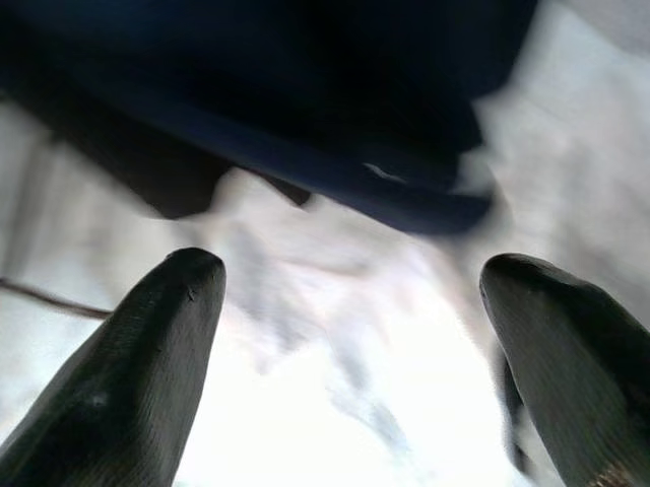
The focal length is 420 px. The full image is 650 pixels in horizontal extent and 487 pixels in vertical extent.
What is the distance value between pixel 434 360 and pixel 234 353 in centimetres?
37.4

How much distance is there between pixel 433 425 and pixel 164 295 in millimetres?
648

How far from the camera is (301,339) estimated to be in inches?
28.79

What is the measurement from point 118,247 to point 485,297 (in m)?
0.94

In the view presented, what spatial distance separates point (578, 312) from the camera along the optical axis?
0.07 metres

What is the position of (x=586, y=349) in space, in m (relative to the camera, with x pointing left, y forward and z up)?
(-0.040, 0.063, -0.017)

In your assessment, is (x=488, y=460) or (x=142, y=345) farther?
(x=488, y=460)

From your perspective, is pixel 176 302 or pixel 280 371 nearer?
pixel 176 302

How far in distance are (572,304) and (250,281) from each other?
0.75 m

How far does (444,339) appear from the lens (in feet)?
2.10

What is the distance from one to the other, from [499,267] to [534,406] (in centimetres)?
3.0

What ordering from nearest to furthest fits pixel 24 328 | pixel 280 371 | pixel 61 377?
pixel 61 377 < pixel 280 371 < pixel 24 328

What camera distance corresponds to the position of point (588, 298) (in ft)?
0.23

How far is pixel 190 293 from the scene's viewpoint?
76 mm

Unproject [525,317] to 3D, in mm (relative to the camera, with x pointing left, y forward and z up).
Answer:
(-38, 80, -15)

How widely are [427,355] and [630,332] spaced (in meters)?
0.61

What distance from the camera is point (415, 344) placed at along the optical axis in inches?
25.72

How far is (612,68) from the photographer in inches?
29.27

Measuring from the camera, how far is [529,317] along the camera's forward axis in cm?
7.9

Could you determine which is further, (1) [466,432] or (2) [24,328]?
(2) [24,328]

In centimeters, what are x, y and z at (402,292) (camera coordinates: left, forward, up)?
(-11.9, 67.4, -8.5)

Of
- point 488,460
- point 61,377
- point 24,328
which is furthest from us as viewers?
point 24,328

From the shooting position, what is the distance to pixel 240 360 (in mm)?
770
